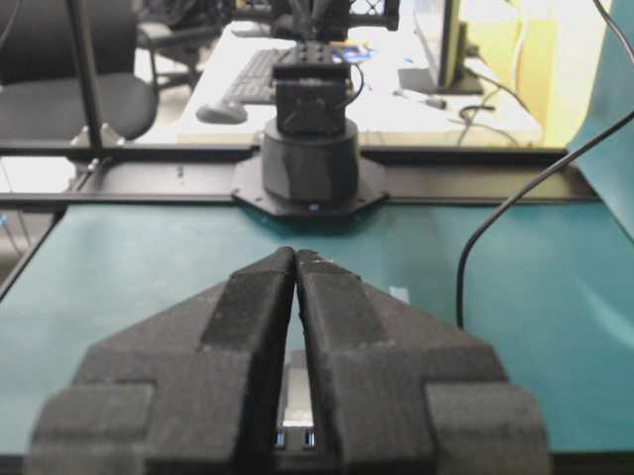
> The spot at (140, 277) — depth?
About 0.67 metres
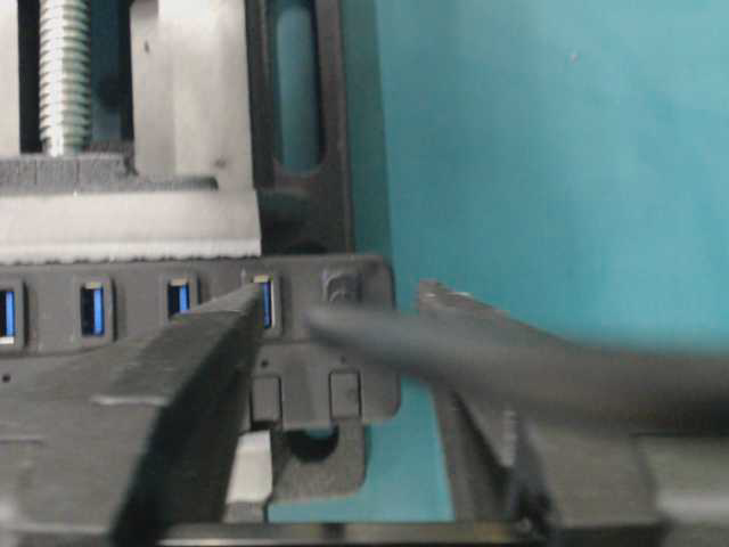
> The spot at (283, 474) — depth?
About 0.23 metres
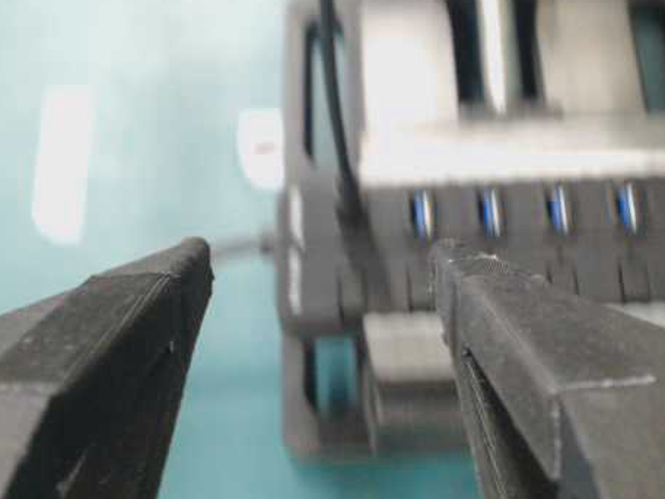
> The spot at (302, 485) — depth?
About 0.31 metres
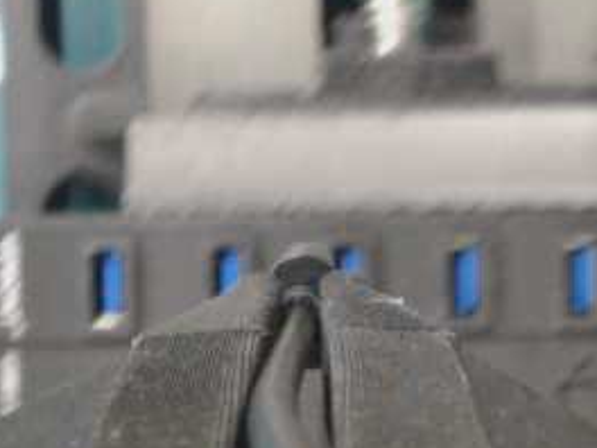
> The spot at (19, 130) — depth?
About 0.30 metres
